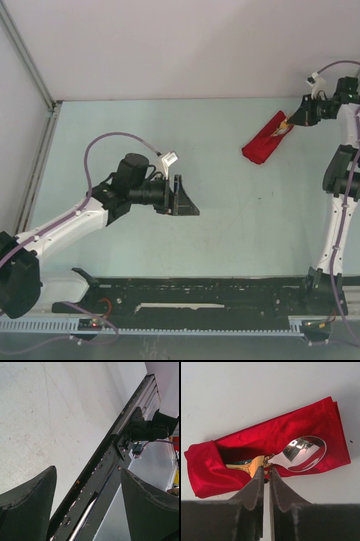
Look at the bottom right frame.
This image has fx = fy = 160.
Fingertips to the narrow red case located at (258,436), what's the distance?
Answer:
Approx. 2.9 inches
